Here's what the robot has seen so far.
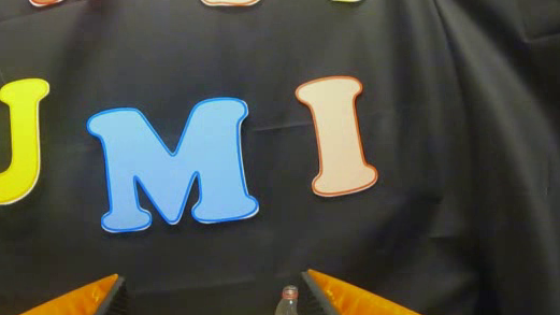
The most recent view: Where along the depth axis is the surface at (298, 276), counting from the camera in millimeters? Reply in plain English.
792 mm from the camera.
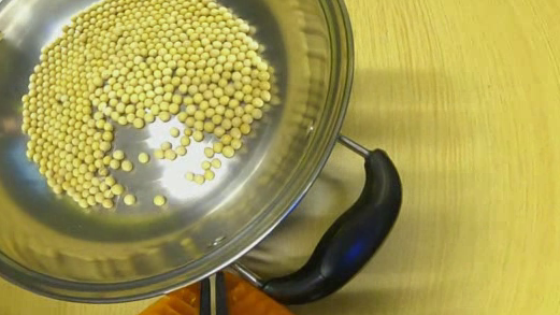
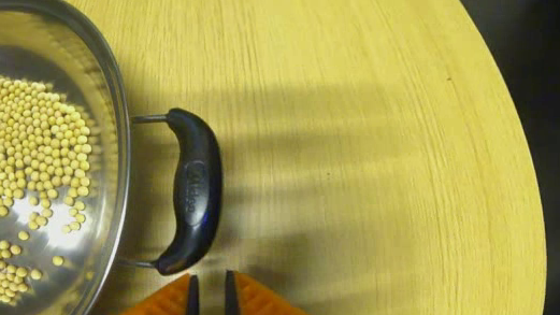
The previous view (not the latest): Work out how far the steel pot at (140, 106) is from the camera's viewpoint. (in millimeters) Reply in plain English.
Looks like 196 mm.
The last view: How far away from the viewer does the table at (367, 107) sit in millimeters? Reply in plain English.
245 mm, roughly.
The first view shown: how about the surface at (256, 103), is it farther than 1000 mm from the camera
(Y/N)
N.
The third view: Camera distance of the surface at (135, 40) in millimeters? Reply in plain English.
Estimated at 240 mm.
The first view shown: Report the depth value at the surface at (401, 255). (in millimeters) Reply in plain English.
Maybe 862 mm.
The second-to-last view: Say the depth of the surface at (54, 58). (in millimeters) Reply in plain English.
It's roughly 201 mm from the lens.
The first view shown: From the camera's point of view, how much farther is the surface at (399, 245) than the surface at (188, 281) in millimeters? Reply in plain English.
Roughly 134 mm.
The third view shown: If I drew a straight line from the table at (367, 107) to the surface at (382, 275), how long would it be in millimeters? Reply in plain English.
Straight line: 132 mm.
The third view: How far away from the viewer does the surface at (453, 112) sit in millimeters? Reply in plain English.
It's 255 mm away.
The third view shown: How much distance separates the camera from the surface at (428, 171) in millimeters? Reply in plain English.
Approximately 235 mm.
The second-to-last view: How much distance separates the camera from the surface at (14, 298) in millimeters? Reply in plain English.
Roughly 193 mm.
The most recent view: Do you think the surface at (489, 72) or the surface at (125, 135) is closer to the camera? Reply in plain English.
Closer: the surface at (125, 135)
